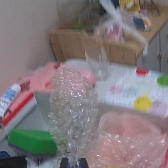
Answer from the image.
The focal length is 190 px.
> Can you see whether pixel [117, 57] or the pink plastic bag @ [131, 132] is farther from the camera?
Pixel [117, 57].
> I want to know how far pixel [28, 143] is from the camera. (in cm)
26.9 cm.
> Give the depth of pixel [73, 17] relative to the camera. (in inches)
28.6 in.
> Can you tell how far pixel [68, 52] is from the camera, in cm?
73.4 cm.
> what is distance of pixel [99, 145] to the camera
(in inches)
10.1 in.
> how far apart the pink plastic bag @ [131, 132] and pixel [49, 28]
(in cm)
61.6 cm.
